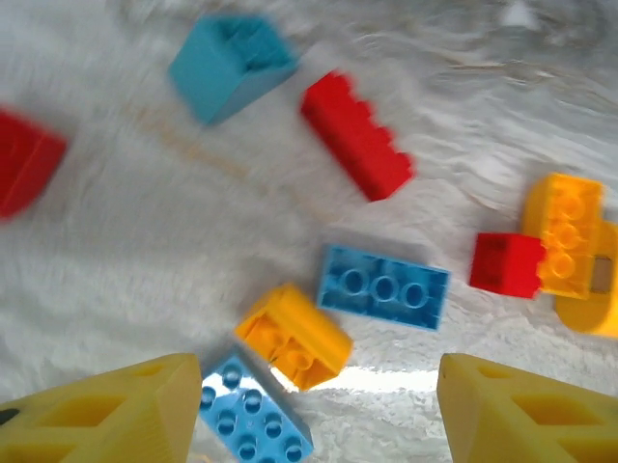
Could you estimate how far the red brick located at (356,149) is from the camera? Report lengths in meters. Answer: 0.177 m
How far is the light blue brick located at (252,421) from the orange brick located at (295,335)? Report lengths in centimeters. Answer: 5.3 cm
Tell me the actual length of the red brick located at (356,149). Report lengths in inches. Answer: 2.5 in
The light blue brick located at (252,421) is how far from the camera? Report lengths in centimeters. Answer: 18.4 cm
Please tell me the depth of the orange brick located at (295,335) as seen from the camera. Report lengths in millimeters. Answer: 170 mm
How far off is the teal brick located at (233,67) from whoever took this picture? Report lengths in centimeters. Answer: 16.2 cm
